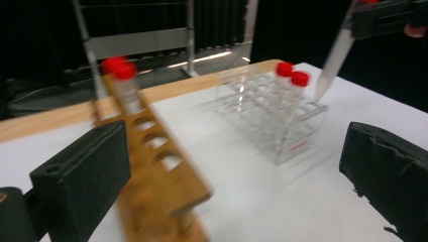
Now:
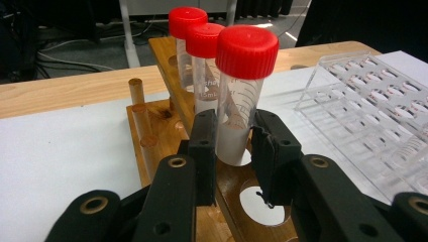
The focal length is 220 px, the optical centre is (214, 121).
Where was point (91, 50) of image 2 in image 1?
[62, 95]
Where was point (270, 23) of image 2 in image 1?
[228, 51]
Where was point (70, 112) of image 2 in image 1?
[50, 133]
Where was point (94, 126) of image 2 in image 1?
[69, 139]
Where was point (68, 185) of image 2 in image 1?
hidden
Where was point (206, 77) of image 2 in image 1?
[125, 90]
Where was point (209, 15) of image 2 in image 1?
[172, 51]
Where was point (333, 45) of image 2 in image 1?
[257, 64]
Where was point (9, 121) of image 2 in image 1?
[5, 144]
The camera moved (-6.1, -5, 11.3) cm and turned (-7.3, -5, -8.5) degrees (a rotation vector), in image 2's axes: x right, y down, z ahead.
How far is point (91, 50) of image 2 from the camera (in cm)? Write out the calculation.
Same point in image 1: (62, 95)
Lens distortion: small
Without the rotation = (62, 95) rotated by (7.3, 5, 8.5) degrees = (92, 48)
Shift in y = 48 - 50 = -2 px, too small to triangulate
Depth by eye ≈ 151.5 cm
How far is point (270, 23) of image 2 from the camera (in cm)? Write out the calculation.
Same point in image 1: (228, 51)
Lens distortion: small
Without the rotation = (228, 51) rotated by (7.3, 5, 8.5) degrees = (262, 22)
Shift in x = 262 - 270 = -8 px, too small to triangulate
Depth by eye ≈ 222.4 cm
